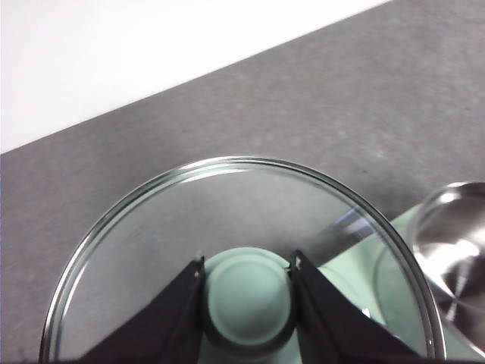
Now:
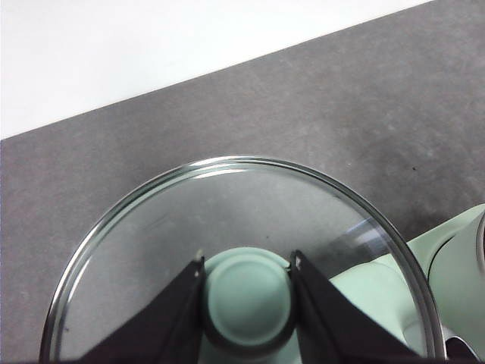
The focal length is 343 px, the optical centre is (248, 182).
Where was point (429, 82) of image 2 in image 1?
[376, 86]
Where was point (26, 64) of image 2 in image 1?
out of view
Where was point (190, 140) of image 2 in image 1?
[144, 160]
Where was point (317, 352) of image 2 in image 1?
on the gripper
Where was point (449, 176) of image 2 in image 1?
[399, 175]
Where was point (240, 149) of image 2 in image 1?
hidden
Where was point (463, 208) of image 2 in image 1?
[413, 205]
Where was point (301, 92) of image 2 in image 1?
[254, 104]
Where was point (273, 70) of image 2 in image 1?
[226, 84]
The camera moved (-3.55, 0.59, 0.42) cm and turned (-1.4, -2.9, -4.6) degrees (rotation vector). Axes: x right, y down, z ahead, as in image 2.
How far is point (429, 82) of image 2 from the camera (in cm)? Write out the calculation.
In image 1: (376, 86)
Lens distortion: small
Corrected for the turn = (376, 86) rotated by (1.4, 2.9, 4.6) degrees = (405, 86)
Parallax in x = 405 − 429 = -24 px
Pixels from centre = 405 − 248 = 157 px
Depth = (focal length × move right − pixels from centre × move ahead) / parallax = (343 × (-3.55) − 157 × 0.42) / (-24) = (-1217.65 − 65.94) / (-24) = -1283.59 / (-24) = 53.5 cm
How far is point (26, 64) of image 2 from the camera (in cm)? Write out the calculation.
In image 1: out of view, so can't triangulate
Depth ≈ 39.6 cm
